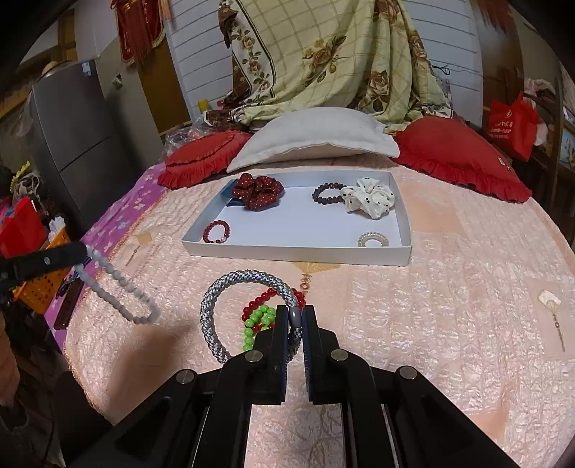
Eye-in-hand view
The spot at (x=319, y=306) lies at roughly 0.241 meters from the camera.
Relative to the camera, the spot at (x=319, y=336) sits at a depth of 0.095 meters.
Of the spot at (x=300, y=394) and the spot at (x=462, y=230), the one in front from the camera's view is the spot at (x=300, y=394).
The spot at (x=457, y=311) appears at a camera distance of 0.193 meters.
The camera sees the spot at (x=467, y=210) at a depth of 0.302 meters.
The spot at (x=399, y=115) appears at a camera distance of 0.774 meters.
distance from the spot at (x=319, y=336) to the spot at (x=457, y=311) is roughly 0.204 meters
